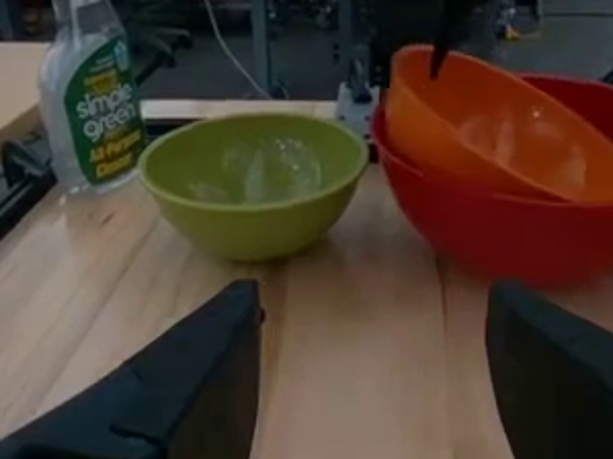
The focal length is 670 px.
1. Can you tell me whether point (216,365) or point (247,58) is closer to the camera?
Should be point (216,365).
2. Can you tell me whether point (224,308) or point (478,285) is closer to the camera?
Should be point (224,308).
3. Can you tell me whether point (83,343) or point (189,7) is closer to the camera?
Should be point (83,343).
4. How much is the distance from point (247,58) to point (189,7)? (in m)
Best guess: 0.451 m.
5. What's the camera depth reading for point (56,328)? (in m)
Roughly 0.493 m.
